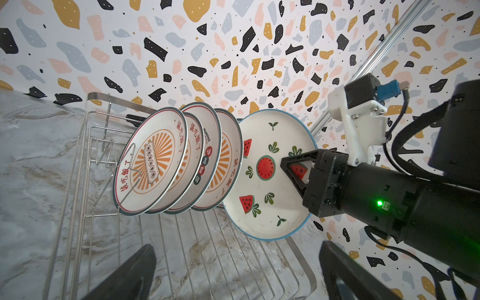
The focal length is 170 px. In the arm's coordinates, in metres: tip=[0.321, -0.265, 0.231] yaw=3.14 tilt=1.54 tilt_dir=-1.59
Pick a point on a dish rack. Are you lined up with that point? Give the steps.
Dish rack: pixel (85, 179)
Spot straight below the gripper: below the image
Error right in the image ~ -0.174 m
Error up in the image ~ 0.180 m
Image right, in the arm's axes = (cos(yaw), sin(yaw)) = (cos(3.14), sin(3.14)) = (-1.000, 0.002)
Image up, in the arm's axes = (-sin(yaw), cos(yaw)) = (-0.002, -1.000)
Move = error right * image right + error up * image up = -0.174 * (-1.000, 0.002) + 0.180 * (-0.002, -1.000) = (0.174, -0.180) m
Target = tip + move = (0.321, -0.265) + (0.174, -0.180) = (0.495, -0.445) m
Length of the move = sqrt(0.174**2 + (-0.180)**2) = 0.250 m
Lined up (within 0.02 m)? 0.250 >= 0.02, so no
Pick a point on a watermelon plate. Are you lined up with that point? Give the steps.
Watermelon plate: pixel (265, 187)
Spot straight below the gripper: below the image
Error right in the image ~ 0.093 m
Error up in the image ~ 0.173 m
Image right, in the arm's axes = (cos(yaw), sin(yaw)) = (cos(3.14), sin(3.14)) = (-1.000, 0.002)
Image up, in the arm's axes = (-sin(yaw), cos(yaw)) = (-0.002, -1.000)
Move = error right * image right + error up * image up = 0.093 * (-1.000, 0.002) + 0.173 * (-0.002, -1.000) = (-0.093, -0.173) m
Target = tip + move = (0.321, -0.265) + (-0.093, -0.173) = (0.228, -0.438) m
Length of the move = sqrt((-0.093)**2 + (-0.173)**2) = 0.196 m
Lined up (within 0.02 m)? 0.196 >= 0.02, so no
